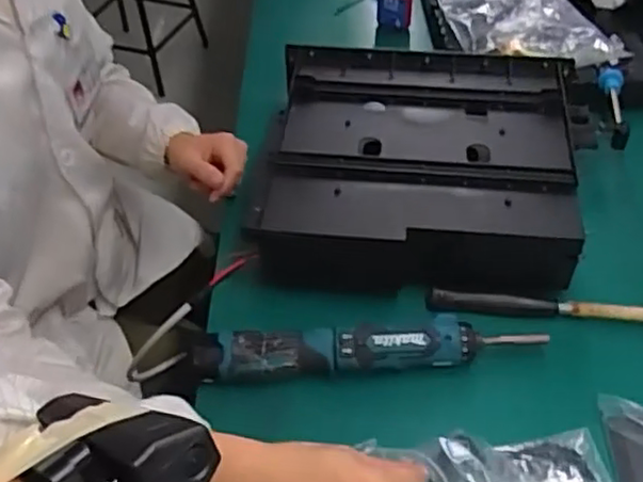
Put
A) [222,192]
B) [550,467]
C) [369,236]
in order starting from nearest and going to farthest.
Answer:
[550,467]
[369,236]
[222,192]

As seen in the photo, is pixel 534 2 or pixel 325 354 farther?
pixel 534 2

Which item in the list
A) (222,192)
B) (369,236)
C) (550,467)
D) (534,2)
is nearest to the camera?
(550,467)

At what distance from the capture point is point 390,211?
2.291 feet

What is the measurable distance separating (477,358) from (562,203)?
0.17 m

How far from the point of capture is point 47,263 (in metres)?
0.84

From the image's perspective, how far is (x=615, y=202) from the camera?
2.788ft

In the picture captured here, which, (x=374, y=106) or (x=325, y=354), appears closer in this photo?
(x=325, y=354)

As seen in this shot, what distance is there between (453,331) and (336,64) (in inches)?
14.58

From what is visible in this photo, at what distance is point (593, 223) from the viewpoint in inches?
33.50

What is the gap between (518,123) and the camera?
0.79m

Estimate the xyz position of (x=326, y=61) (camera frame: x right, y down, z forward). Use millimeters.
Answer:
(7, -216, 864)

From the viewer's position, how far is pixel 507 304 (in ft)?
2.33

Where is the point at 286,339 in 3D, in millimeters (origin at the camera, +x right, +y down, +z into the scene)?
(-32, 90, 659)

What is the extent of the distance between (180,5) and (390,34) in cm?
173.7

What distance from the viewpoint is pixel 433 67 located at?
2.768 feet

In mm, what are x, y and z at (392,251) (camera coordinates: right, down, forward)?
(68, 10, 684)

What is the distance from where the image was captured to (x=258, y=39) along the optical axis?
1326mm

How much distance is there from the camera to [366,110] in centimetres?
81.9

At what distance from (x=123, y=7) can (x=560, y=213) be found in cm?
240.3

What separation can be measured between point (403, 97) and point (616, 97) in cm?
28.5

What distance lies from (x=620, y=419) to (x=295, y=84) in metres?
0.49

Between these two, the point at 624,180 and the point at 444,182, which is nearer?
the point at 444,182
